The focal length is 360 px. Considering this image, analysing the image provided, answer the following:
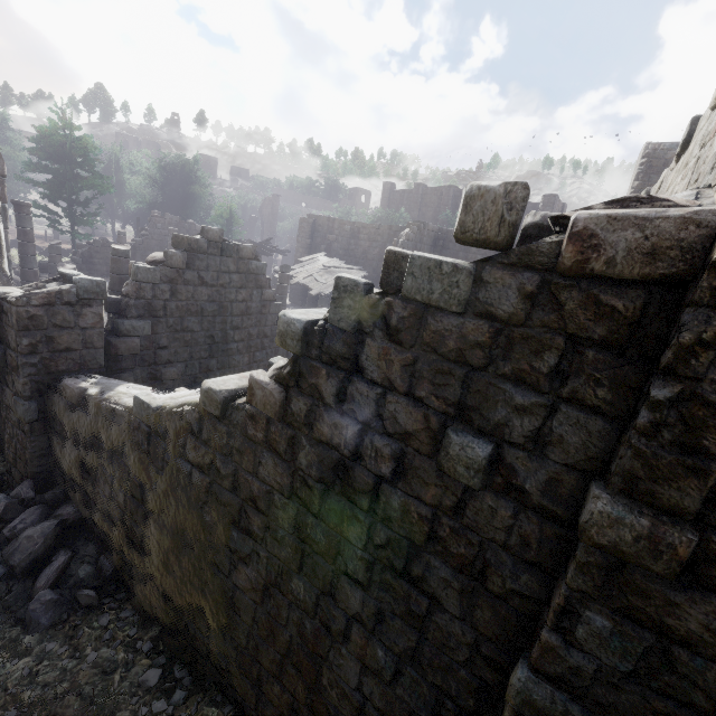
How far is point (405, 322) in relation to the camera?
114 inches

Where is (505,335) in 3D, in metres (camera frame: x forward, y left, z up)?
(2.50, -1.03, 0.16)

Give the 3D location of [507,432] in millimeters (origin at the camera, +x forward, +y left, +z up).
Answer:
(2582, -1077, -537)

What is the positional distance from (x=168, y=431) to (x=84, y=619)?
11.8 ft

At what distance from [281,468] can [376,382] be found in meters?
1.64

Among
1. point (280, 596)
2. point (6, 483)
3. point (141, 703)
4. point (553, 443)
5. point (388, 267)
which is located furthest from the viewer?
point (6, 483)

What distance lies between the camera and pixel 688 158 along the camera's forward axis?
460cm

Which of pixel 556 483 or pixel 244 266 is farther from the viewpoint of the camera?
pixel 244 266

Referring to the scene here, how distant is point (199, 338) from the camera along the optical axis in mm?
9812

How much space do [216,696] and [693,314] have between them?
7.05 m

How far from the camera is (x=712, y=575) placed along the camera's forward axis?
6.05 feet

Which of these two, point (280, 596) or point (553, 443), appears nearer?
point (553, 443)

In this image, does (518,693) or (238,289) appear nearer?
(518,693)

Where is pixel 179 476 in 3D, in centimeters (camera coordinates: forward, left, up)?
(498, 248, -164)

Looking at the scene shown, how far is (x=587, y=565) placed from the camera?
215 centimetres

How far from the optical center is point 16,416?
676 centimetres

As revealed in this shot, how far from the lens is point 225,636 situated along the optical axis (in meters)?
4.91

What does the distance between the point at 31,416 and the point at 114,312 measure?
2.66m

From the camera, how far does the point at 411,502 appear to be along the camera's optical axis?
311 centimetres

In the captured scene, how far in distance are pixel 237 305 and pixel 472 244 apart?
30.3 feet

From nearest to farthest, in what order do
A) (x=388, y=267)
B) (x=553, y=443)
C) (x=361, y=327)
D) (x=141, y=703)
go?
(x=553, y=443), (x=361, y=327), (x=388, y=267), (x=141, y=703)

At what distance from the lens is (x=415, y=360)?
2.90 m

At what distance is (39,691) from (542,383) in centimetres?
734
